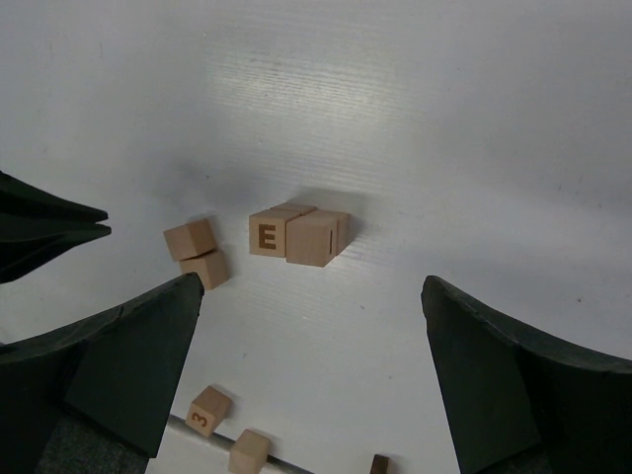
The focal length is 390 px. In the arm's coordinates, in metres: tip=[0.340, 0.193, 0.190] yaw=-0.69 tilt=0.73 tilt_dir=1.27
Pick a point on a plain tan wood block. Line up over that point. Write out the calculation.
Plain tan wood block: at (192, 239)
Where the gripper would land: (392, 214)
Gap right in the picture ~ -0.171 m
Gap up in the picture ~ -0.026 m
Picture right, in the arm's axes = (cos(yaw), sin(yaw)) = (cos(-0.69), sin(-0.69)) = (0.771, -0.637)
Picture up, in the arm's axes = (-sin(yaw), cos(yaw)) = (0.637, 0.771)
Move = gap right * picture right + gap up * picture up = -0.171 * (0.771, -0.637) + (-0.026) * (0.637, 0.771) = (-0.148, 0.089) m
Target = tip + move = (0.340, 0.193) + (-0.148, 0.089) = (0.192, 0.282) m
Distance to move = sqrt((-0.148)**2 + 0.089**2) = 0.173 m
Lined up before moving (within 0.02 m)? 0.173 >= 0.02, so no
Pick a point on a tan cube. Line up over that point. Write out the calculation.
Tan cube: at (209, 266)
Where the gripper would land: (392, 214)
Gap right in the picture ~ -0.158 m
Gap up in the picture ~ -0.050 m
Picture right, in the arm's axes = (cos(yaw), sin(yaw)) = (cos(-0.69), sin(-0.69)) = (0.771, -0.637)
Picture up, in the arm's axes = (-sin(yaw), cos(yaw)) = (0.637, 0.771)
Move = gap right * picture right + gap up * picture up = -0.158 * (0.771, -0.637) + (-0.050) * (0.637, 0.771) = (-0.154, 0.062) m
Target = tip + move = (0.340, 0.193) + (-0.154, 0.062) = (0.186, 0.255) m
Distance to move = sqrt((-0.154)**2 + 0.062**2) = 0.166 m
Lined up before moving (within 0.02 m)? 0.166 >= 0.02, so no
